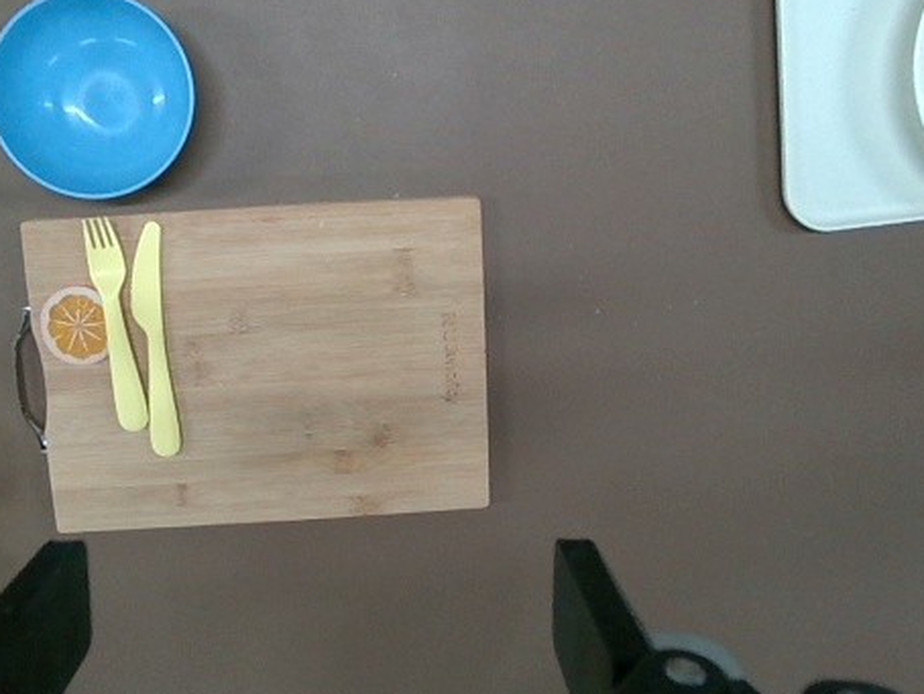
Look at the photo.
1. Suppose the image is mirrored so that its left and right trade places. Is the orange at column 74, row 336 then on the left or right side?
right
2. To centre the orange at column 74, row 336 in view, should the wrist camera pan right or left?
left
